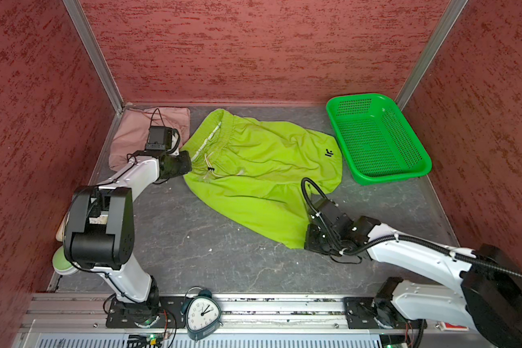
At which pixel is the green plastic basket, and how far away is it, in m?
(377, 144), 1.107 m
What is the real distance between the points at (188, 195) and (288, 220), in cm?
33.1
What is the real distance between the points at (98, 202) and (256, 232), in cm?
50.0
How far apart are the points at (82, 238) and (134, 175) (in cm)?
14.3
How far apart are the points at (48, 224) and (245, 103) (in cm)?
81.0
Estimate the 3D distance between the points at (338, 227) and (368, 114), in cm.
65.1
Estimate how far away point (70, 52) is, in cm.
94.3
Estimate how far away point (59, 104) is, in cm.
87.9
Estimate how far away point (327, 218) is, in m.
0.68
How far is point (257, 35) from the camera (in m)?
1.00
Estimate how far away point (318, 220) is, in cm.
67.7
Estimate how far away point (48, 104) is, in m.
0.83
